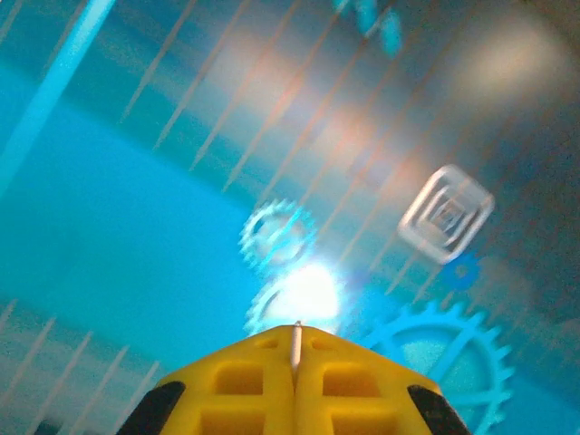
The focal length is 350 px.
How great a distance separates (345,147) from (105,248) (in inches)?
10.36

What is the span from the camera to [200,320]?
0.380 m

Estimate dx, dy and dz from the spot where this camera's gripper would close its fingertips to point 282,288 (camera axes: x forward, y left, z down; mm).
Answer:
(297, 10, 45)

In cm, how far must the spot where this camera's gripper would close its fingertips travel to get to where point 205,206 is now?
28.0

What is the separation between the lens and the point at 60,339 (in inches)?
13.98

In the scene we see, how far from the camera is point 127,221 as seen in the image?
1.131 feet

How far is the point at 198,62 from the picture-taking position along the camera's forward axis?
0.327 m

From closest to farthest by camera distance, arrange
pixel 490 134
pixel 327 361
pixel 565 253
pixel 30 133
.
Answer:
1. pixel 327 361
2. pixel 30 133
3. pixel 490 134
4. pixel 565 253

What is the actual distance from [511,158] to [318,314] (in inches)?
11.35

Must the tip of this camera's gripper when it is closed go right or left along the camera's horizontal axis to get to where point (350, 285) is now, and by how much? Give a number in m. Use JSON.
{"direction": "right", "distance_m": 0.068}

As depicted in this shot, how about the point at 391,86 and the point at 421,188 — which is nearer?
the point at 391,86

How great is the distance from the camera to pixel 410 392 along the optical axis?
2.38 inches

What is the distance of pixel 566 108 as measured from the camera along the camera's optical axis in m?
0.405

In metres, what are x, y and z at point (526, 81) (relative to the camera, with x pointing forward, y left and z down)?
(0.390, -0.264, -0.152)

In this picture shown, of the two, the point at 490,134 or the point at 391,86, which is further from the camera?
the point at 490,134

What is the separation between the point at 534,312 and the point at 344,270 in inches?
10.90

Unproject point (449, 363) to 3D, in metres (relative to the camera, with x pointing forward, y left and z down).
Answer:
(0.455, -0.208, 0.191)

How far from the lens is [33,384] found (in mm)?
358

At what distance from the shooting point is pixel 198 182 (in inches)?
13.78

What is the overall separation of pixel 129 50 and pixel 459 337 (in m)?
0.492

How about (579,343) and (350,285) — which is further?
(579,343)

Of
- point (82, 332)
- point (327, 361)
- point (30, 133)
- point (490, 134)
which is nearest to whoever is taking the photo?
point (327, 361)

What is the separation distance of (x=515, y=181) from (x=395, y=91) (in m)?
0.187

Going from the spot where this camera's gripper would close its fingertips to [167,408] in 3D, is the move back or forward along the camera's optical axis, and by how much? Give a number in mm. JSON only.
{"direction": "back", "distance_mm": 37}

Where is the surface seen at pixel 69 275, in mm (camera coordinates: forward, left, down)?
(345, 217, 57)

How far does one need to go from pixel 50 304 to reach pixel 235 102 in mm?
270

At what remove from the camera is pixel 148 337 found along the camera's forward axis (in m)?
0.373
